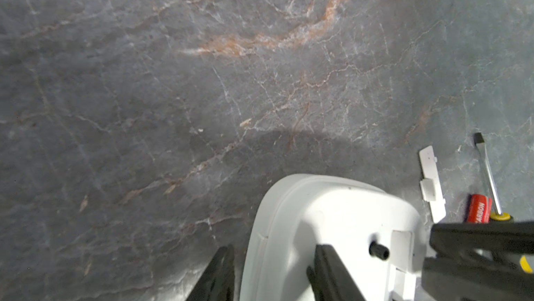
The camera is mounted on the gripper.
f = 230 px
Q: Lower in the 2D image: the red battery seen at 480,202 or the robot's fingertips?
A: The robot's fingertips.
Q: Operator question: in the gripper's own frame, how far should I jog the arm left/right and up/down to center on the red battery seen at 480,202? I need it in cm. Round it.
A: 18 centimetres to the right, 6 centimetres down.
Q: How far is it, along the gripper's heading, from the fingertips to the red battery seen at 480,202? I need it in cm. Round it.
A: About 9 centimetres.
